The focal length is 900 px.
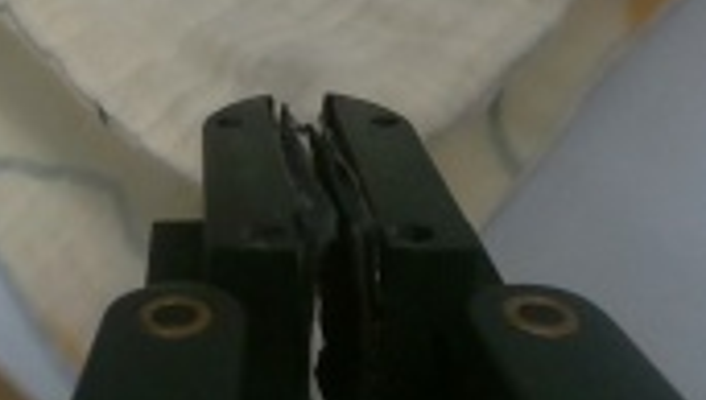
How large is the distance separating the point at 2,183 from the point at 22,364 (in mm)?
35

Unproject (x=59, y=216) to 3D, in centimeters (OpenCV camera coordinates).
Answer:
(-5.0, 0.3, 14.9)

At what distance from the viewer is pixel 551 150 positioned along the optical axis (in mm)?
165

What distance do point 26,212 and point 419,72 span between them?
0.233 ft

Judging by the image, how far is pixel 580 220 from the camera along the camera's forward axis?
0.16m

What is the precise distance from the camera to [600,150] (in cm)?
16.6

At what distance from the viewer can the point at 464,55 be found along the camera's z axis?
0.463 feet

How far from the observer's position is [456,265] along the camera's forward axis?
0.259 ft

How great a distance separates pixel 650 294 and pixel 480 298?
0.09 meters

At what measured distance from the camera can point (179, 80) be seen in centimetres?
14.3

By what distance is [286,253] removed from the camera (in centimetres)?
7.8

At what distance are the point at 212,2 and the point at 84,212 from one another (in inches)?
1.77

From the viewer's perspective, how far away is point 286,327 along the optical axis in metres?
0.08

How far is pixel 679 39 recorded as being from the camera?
0.18m

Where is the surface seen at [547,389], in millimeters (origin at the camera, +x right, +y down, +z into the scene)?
(13, 13, 67)

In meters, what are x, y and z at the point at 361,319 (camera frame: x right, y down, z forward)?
(0.000, 0.010, 0.081)

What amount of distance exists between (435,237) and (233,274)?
1.8 centimetres

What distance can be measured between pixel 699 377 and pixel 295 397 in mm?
95
